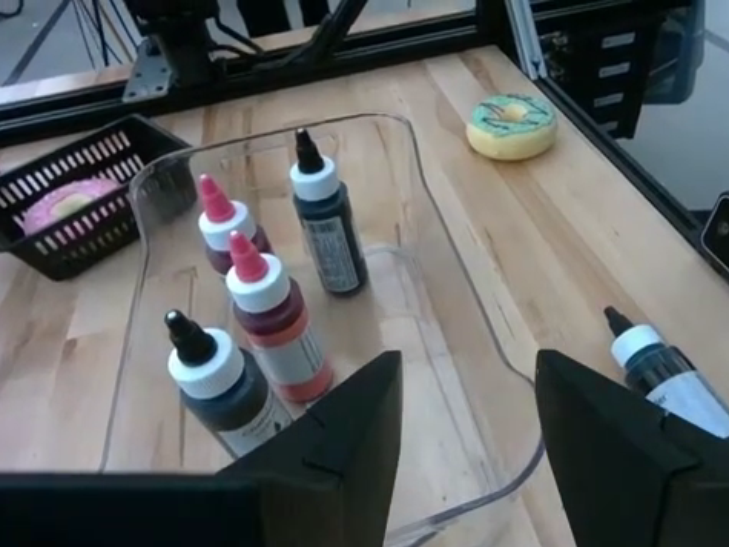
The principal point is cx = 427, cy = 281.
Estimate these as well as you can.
Q: What move, in meters along the camera axes (x right, y down, z forward), would bring the gripper's fingertips exactly to the donut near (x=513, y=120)?
A: (0.067, -0.165, 0.341)
Q: camera frame (x right, y down, z forward): where is the bottle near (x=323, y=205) relative to the fingertip point, in meters?
A: (-0.073, -0.064, 0.188)
